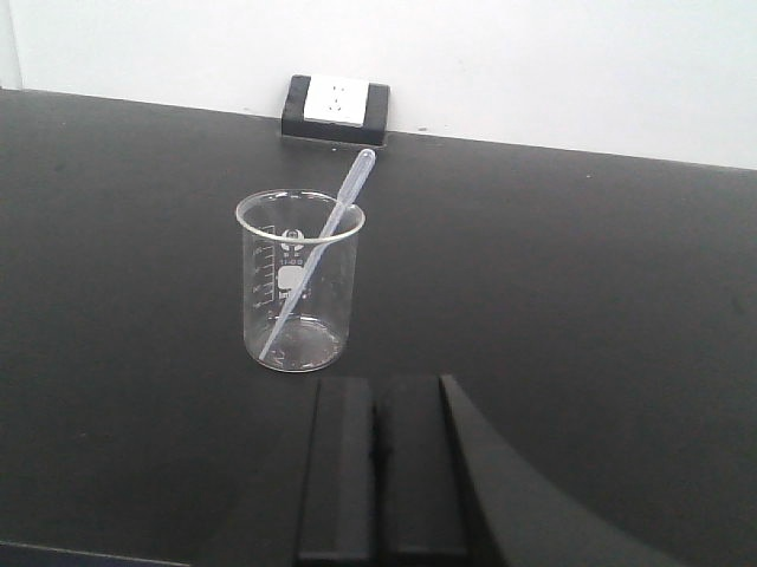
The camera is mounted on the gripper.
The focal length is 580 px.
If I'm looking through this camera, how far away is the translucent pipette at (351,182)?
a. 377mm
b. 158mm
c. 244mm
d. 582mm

a

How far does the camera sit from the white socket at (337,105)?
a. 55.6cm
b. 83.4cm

b

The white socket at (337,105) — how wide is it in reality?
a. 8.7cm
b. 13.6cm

a

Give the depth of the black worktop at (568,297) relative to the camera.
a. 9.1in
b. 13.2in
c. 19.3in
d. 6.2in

c

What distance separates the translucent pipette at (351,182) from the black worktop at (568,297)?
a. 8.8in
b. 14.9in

a

